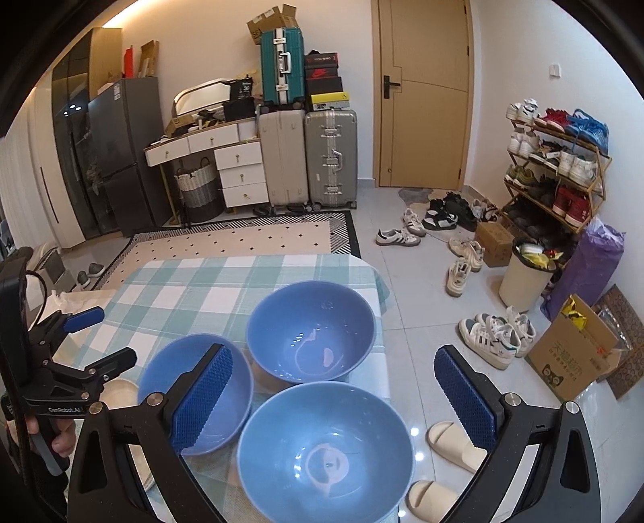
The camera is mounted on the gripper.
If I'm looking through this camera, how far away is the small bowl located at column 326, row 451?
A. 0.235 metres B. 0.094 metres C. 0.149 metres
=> A
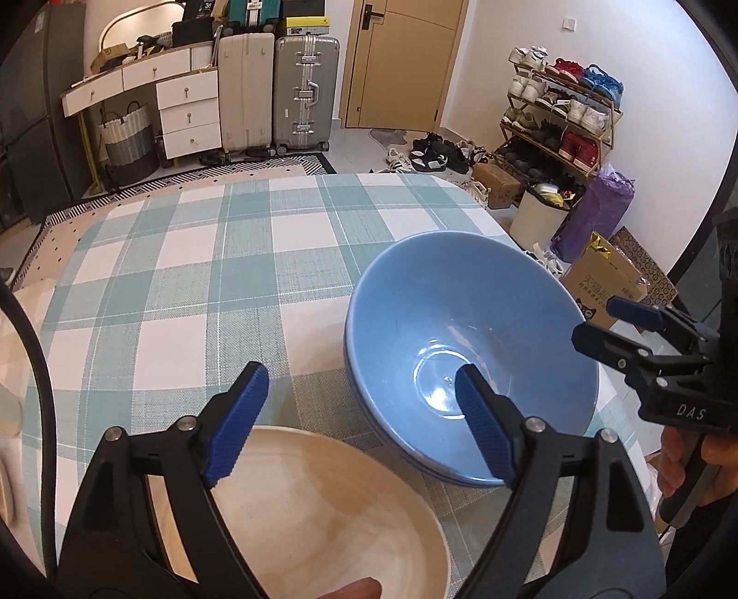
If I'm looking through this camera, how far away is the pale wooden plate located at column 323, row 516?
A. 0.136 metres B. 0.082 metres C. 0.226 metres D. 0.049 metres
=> A
